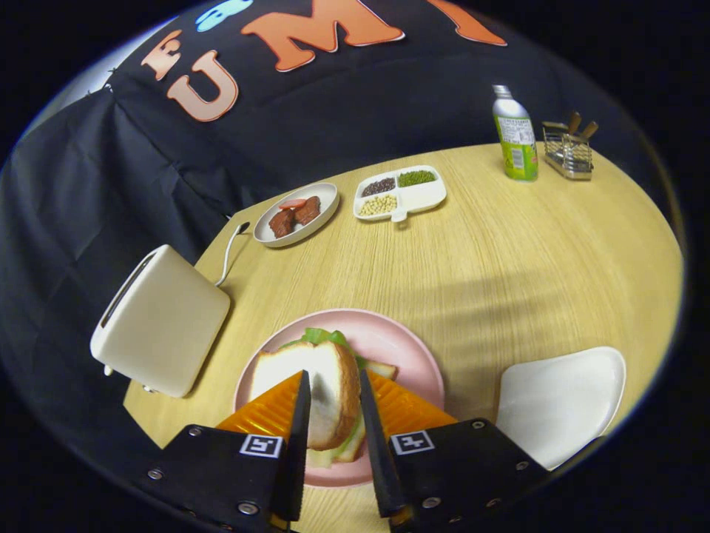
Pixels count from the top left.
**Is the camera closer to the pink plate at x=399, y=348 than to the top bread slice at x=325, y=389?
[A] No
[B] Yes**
[A]

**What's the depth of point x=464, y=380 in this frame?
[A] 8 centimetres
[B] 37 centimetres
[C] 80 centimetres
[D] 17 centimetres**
[D]

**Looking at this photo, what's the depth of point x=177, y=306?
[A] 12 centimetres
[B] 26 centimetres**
[B]

